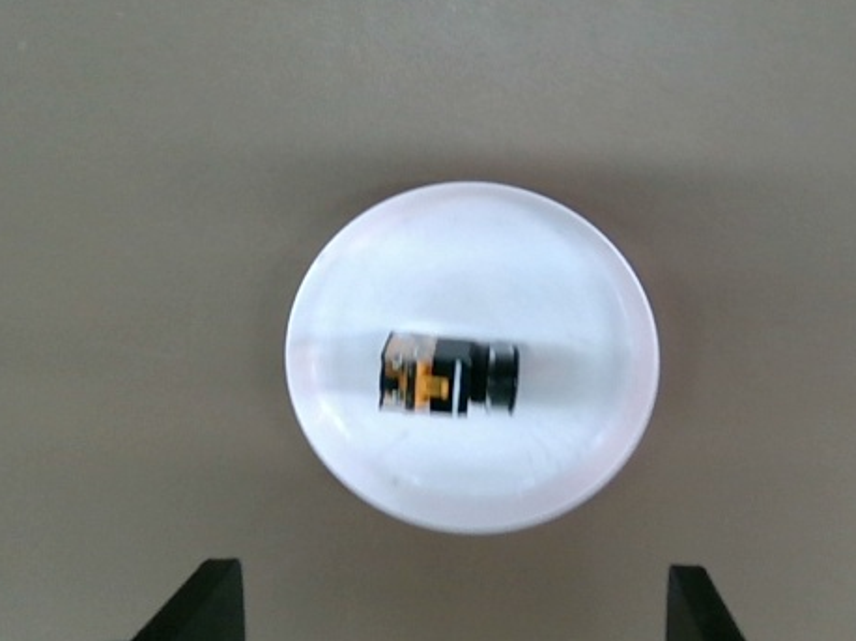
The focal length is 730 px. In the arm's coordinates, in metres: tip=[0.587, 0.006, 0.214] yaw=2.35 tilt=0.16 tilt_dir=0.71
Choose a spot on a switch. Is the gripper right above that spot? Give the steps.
Switch: pixel (445, 378)
Going straight down, the gripper lands at: (487, 321)
Offset right in the picture ~ -0.019 m
Offset up in the picture ~ -0.018 m
Picture right, in the arm's axes = (cos(yaw), sin(yaw)) = (cos(2.35), sin(2.35)) = (-0.703, 0.711)
Picture up, in the arm's axes = (-sin(yaw), cos(yaw)) = (-0.711, -0.703)
Move = offset right * picture right + offset up * picture up = -0.019 * (-0.703, 0.711) + (-0.018) * (-0.711, -0.703) = (0.026, -0.001) m
New position = tip + move = (0.587, 0.006) + (0.026, -0.001) = (0.613, 0.005) m
Length of the move = sqrt(0.026**2 + (-0.001)**2) = 0.026 m
Lined up (within 0.02 m)? 0.026 >= 0.02, so no
